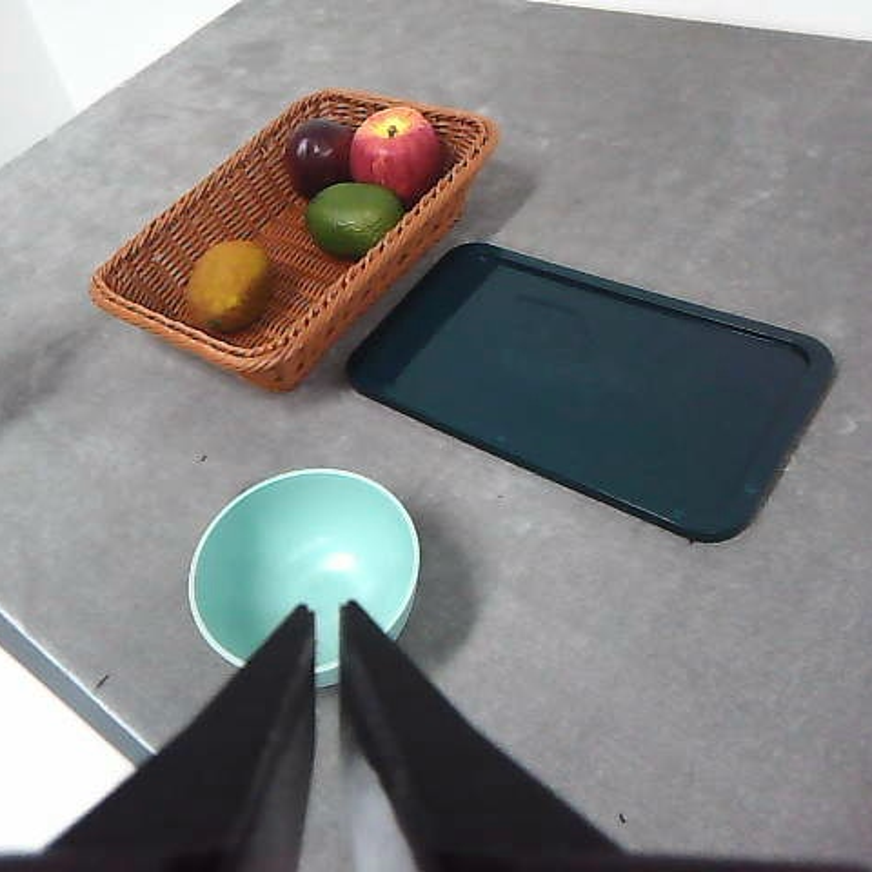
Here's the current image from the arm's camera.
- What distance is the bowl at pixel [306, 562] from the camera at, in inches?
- 18.3 inches
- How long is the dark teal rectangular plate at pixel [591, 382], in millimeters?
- 269 millimeters
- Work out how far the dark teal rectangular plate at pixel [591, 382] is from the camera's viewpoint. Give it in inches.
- 20.2 inches
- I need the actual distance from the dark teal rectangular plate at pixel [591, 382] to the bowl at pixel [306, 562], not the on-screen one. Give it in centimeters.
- 21.2 centimeters
